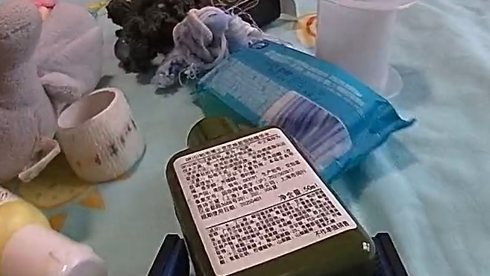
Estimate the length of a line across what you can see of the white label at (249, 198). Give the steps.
Physical span ≈ 3.4 cm
Opposite edges: (193, 220), (316, 174)
Span in the image = √((316 - 193)² + (220 - 174)²) = 131 px
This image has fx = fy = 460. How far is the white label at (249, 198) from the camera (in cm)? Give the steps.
Depth = focal length × physical span / span in the image = 460 × 3.4 / 131 = 11.9 cm
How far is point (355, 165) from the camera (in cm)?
15.6
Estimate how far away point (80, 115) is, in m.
0.167
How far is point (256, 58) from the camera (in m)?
0.191
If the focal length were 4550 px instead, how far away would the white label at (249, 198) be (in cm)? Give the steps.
Depth = focal length × physical span / span in the image = 4550 × 3.4 / 131 = 118.1 cm
